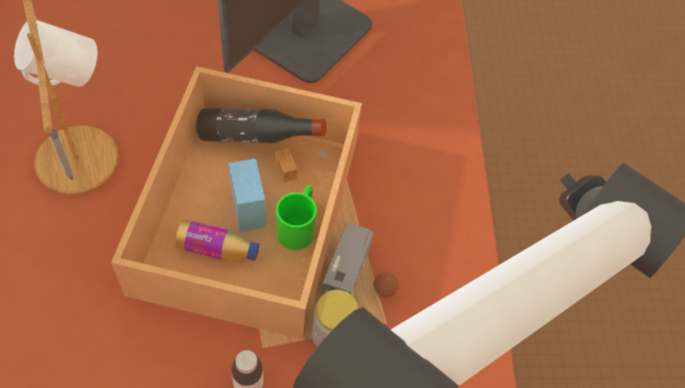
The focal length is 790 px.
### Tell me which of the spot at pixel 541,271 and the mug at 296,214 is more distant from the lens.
The mug at 296,214.

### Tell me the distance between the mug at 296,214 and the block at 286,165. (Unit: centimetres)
9 centimeters

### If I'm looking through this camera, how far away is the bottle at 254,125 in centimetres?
Approximately 138 centimeters.

